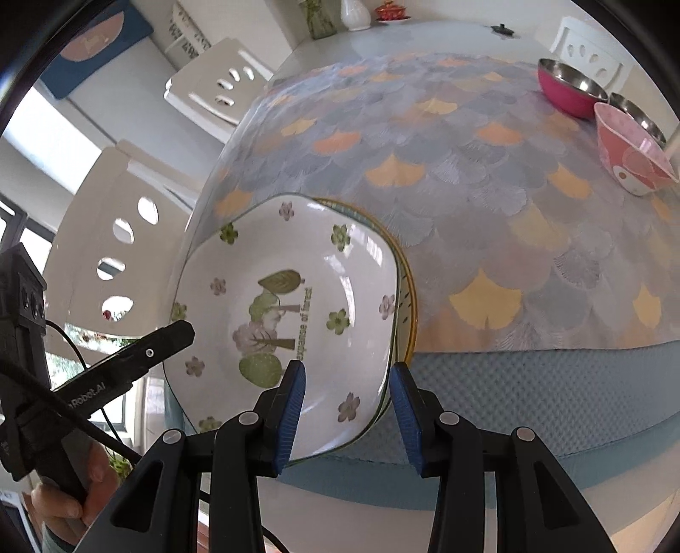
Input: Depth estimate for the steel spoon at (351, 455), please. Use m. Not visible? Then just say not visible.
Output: not visible
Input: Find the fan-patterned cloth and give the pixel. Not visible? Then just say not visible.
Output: (467, 169)
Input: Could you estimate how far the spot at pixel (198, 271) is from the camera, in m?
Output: Around 0.197 m.
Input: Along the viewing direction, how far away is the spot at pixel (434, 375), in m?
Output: 0.165 m or so.
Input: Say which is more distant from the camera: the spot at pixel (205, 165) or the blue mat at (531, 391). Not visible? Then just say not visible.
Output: It's the spot at pixel (205, 165).
